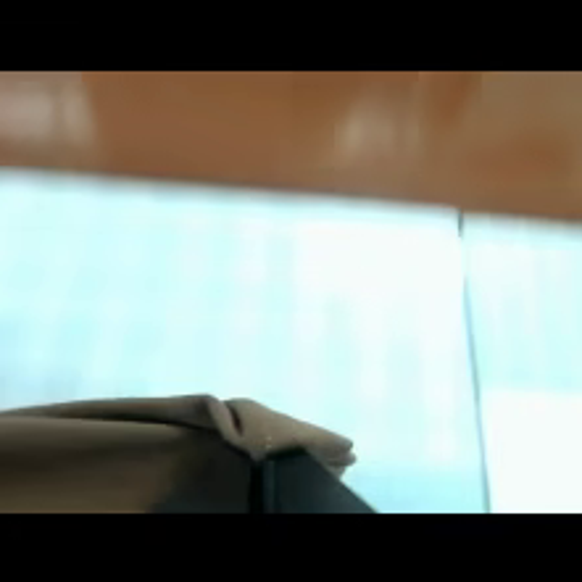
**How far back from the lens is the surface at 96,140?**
about 81.8 cm

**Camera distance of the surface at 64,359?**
about 68.5 cm

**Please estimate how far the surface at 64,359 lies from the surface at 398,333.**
about 40.5 cm

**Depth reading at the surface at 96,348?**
about 69.8 cm

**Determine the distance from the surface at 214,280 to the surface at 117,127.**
about 24.4 cm

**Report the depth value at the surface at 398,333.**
about 75.9 cm

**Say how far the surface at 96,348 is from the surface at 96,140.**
about 29.9 cm

